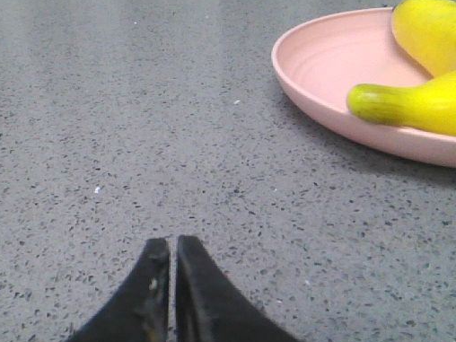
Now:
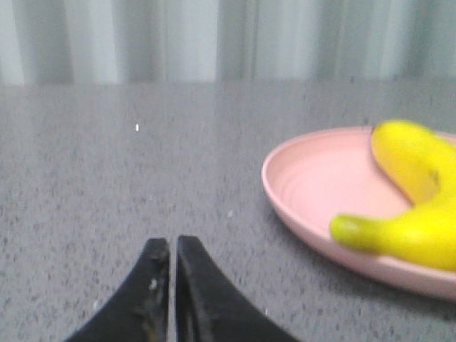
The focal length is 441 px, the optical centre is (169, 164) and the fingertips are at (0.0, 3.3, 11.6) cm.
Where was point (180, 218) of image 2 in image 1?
[184, 107]
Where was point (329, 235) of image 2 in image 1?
[346, 110]
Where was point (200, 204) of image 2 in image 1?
[205, 93]
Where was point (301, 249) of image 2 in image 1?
[312, 131]
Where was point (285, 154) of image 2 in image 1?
[298, 37]
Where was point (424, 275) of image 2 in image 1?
[449, 143]
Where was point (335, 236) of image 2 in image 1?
[352, 108]
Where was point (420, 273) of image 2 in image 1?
[445, 142]
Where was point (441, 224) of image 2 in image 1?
out of view
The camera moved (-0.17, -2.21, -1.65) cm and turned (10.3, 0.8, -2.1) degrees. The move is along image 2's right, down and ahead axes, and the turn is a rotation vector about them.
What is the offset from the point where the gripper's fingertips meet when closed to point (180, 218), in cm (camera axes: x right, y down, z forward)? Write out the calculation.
Match in image 1: (184, 107)
Lens distortion: small
Corrected for the turn = (184, 107) rotated by (-10.3, -0.8, 2.1) degrees = (178, 187)
Disparity in y = 187 − 218 = -31 px
Pixels from centre = 187 − 164 = 23 px
Depth = (focal length × move down − pixels from centre × move ahead) ÷ disparity = (441 × (-2.21) − 23 × (-1.65)) ÷ (-31) = (-974.61 − (-37.95)) ÷ (-31) = -936.66 ÷ (-31) = 30.2 cm
Right of the camera = (x − centre x) × depth ÷ focal length = (180 − 169) × 30.2 ÷ 441 = 0.8 cm
Down from the camera = (y − centre y) × depth ÷ focal length = (218 − 164) × 30.2 ÷ 441 = 3.7 cm
Offset = (right, down, depth) − fingertips = (0.8, 3.7, 30.2) − (0.0, 3.3, 11.6) = (0.8, 0.4, 18.6) cm
If I closed now, would that point be between the fingertips? no
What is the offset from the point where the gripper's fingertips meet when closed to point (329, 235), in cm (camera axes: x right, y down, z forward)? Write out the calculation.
Match in image 1: (346, 110)
Lens distortion: small
Corrected for the turn = (346, 110) rotated by (-10.3, -0.8, 2.1) degrees = (339, 196)
Disparity in y = 196 − 235 = -39 px
Pixels from centre = 196 − 164 = 32 px
Depth = (focal length × move down − pixels from centre × move ahead) ÷ disparity = (441 × (-2.21) − 32 × (-1.65)) ÷ (-39) = (-974.61 − (-52.8)) ÷ (-39) = -921.81 ÷ (-39) = 23.6 cm
Right of the camera = (x − centre x) × depth ÷ focal length = (329 − 169) × 23.6 ÷ 441 = 8.6 cm
Down from the camera = (y − centre y) × depth ÷ focal length = (235 − 164) × 23.6 ÷ 441 = 3.8 cm
Offset = (right, down, depth) − fingertips = (8.6, 3.8, 23.6) − (0.0, 3.3, 11.6) = (8.6, 0.5, 12.0) cm
If I closed now, would that point be between the fingertips? no
